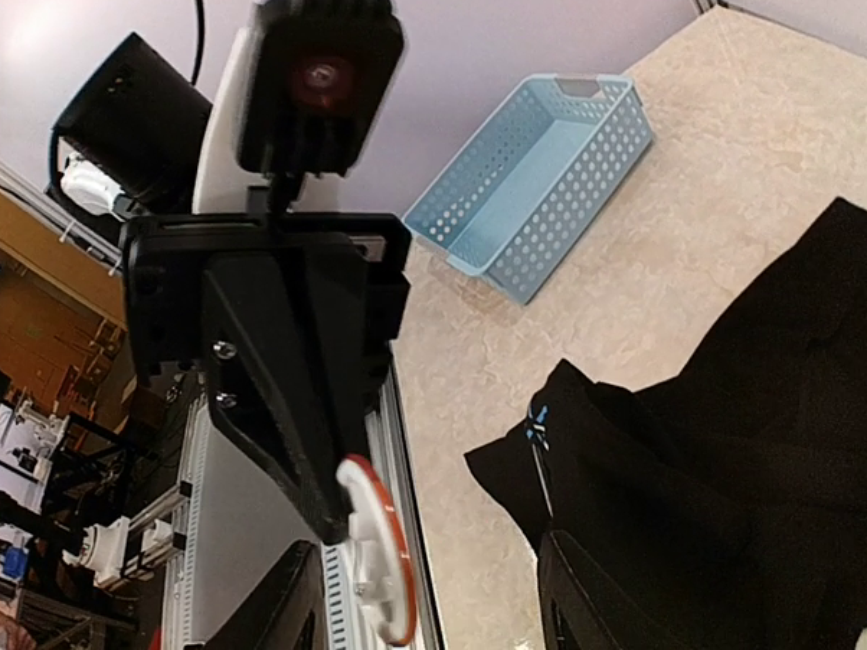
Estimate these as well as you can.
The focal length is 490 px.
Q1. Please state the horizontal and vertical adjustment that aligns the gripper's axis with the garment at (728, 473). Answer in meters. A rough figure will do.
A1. 0.19 meters right, then 0.11 meters down

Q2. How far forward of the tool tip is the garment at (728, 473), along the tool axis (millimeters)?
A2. 121 millimeters

